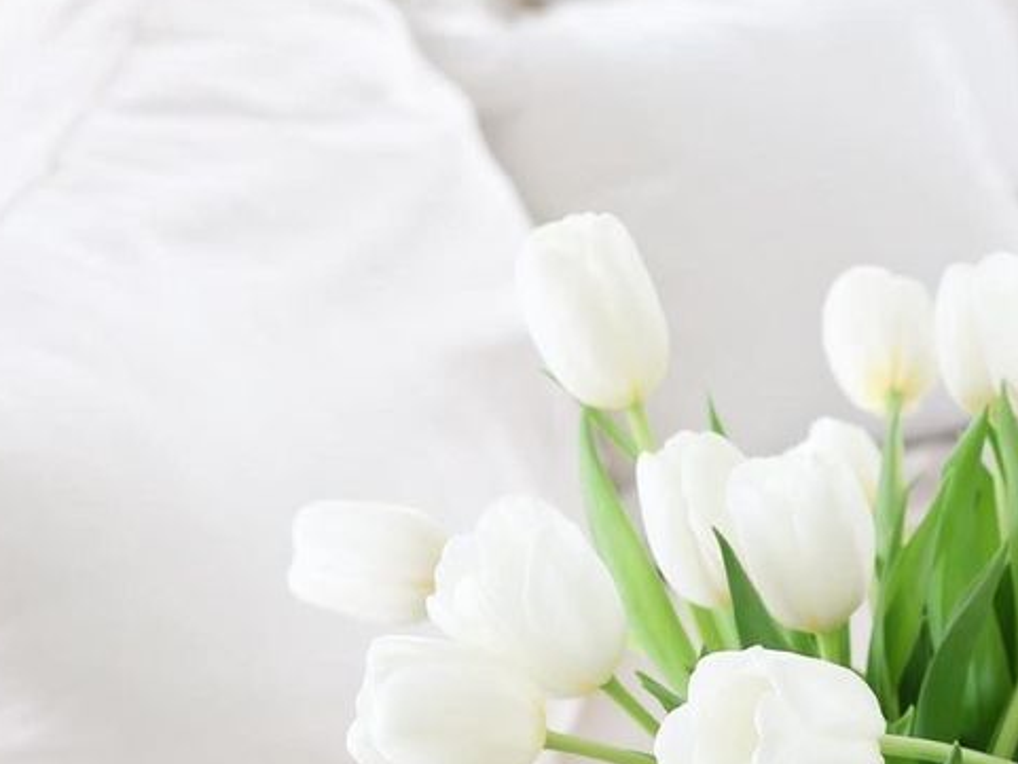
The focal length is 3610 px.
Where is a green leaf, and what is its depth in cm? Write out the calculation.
Pixel: (631, 568)
Endpoints: (580, 420), (682, 684)
Size in pixels = √((682 - 580)² + (684 - 420)²) = 283 px
Physical size ≈ 10.1 cm
Depth = focal length · physical size / size in pixels = 3610 · 10.1 / 283 = 128.8 cm
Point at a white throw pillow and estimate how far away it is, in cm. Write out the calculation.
Pixel: (752, 153)
Endpoints: (430, 34), (1014, 242)
Size in pixels = √((1014 - 430)² + (242 - 34)²) = 620 px
Physical size ≈ 37.9 cm
Depth = focal length · physical size / size in pixels = 3610 · 37.9 / 620 = 220.7 cm
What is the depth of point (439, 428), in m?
1.834
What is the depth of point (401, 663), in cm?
115.8
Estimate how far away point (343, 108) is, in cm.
197.7
